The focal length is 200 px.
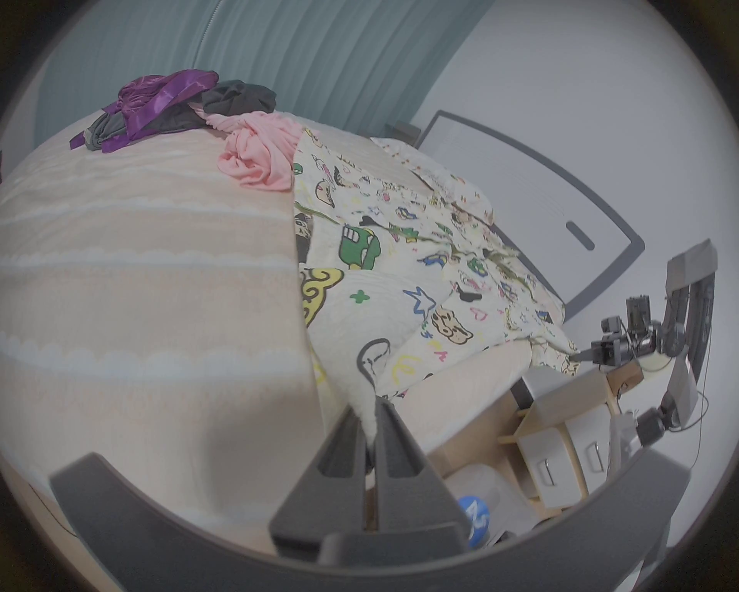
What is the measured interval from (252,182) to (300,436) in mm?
249

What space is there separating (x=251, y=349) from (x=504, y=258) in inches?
20.93

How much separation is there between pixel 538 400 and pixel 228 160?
1284mm

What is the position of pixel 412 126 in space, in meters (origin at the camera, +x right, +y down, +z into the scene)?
(0.343, -1.328, 1.255)

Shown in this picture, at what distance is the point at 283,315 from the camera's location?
0.116m

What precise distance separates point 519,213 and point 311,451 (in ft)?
3.628

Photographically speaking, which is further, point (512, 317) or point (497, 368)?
point (512, 317)

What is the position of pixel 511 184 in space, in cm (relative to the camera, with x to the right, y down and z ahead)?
(70.1, -54.6, 76.9)

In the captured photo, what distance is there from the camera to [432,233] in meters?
0.306

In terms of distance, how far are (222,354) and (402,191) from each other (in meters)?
0.447

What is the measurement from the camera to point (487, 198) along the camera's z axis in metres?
0.878

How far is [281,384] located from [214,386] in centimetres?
3.3

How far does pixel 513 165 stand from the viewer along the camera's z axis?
744 mm

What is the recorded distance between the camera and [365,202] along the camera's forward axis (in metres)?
0.273

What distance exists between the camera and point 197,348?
0.081 meters

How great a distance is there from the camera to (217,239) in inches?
5.13

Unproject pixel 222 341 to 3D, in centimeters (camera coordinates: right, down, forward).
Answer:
(-7.7, 2.4, 9.0)

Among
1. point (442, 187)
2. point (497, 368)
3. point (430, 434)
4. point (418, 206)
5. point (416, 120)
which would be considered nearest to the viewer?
point (430, 434)

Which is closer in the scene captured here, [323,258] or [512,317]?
[323,258]

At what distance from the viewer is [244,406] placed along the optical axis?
7.8 centimetres

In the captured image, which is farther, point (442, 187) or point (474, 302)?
point (442, 187)

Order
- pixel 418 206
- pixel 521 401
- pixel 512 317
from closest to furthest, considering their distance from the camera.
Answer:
pixel 512 317, pixel 418 206, pixel 521 401

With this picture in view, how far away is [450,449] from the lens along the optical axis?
1.719 ft
